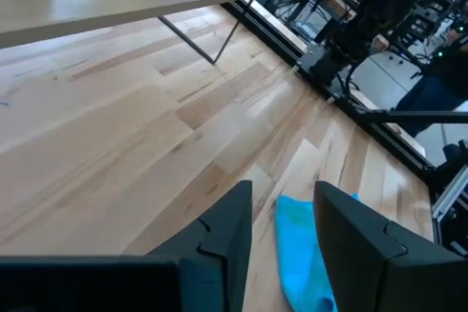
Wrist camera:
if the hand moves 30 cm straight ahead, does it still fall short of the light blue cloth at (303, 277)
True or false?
False
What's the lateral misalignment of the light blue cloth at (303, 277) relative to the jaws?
Estimate: 0.038 m right.
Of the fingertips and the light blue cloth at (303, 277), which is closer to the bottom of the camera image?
The light blue cloth at (303, 277) is nearer the bottom of the camera image than the fingertips.
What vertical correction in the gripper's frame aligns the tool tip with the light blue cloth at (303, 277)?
The gripper should go 0.205 m down.
